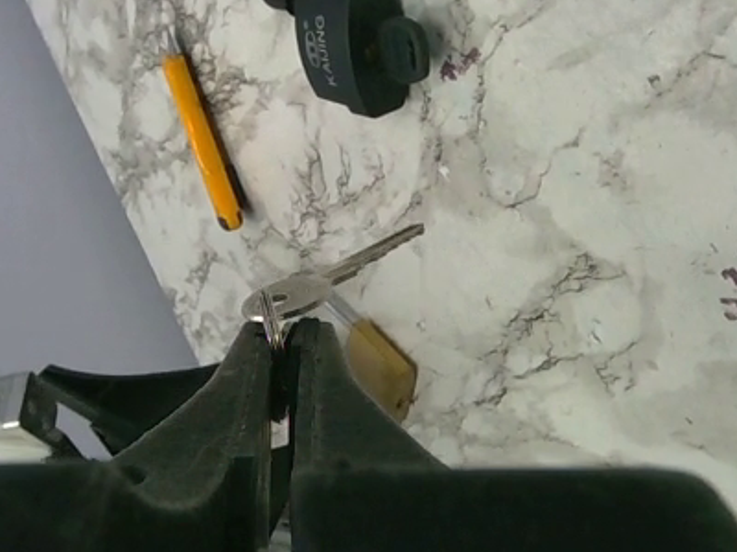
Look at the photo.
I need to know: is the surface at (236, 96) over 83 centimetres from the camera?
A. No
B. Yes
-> A.
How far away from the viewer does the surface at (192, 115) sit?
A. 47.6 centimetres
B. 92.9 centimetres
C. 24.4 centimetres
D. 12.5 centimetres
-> A.
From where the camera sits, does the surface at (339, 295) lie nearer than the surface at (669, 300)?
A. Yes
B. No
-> B.
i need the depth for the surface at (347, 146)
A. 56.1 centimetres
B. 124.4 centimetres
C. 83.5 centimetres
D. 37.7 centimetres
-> D.
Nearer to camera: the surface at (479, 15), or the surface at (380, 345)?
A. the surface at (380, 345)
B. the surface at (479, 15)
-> B.
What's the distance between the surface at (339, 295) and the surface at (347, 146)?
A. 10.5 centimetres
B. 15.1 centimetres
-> A.
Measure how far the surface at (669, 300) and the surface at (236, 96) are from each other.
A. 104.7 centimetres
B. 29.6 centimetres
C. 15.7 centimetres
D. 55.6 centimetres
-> B.
